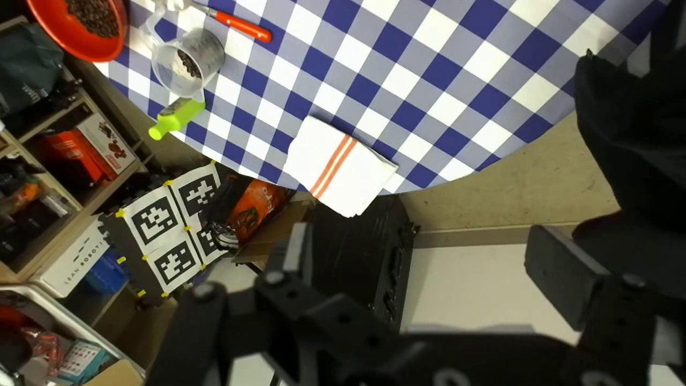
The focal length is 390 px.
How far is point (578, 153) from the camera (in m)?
1.33
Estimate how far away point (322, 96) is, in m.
0.63
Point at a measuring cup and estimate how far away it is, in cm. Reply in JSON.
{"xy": [174, 52], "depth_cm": 58.8}
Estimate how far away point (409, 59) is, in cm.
55.1
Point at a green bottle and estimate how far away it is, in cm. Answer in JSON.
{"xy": [174, 117], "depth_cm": 63.6}
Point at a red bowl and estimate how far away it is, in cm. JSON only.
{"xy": [94, 49], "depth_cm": 65.0}
